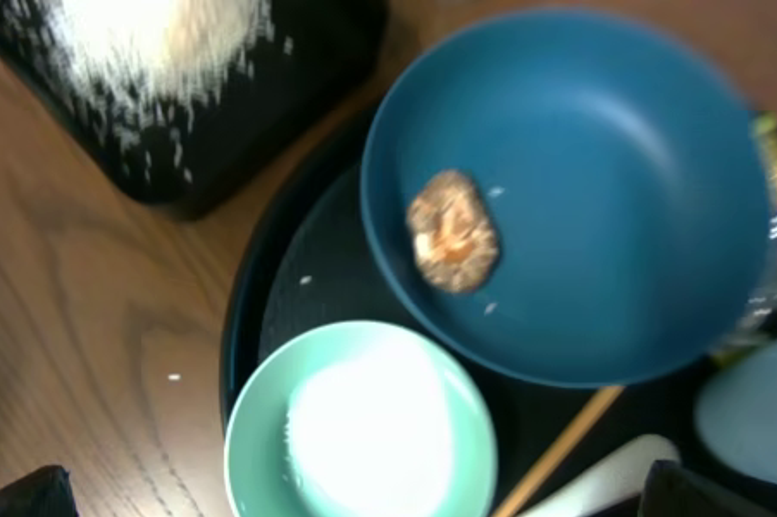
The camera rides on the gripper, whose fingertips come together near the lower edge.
Q1. Which direction and how far sideways to align the fingertips with the white spoon? (in inches)
A1. right: 4.2 inches

Q2. Tell me which way, left or right, the TCP should go for the large dark blue bowl seen at (x=567, y=190).
A2. right

Q3. In 3D, how far are the fingertips from the pale mint bowl seen at (x=362, y=452)? (in inches)
A3. ~7.9 inches

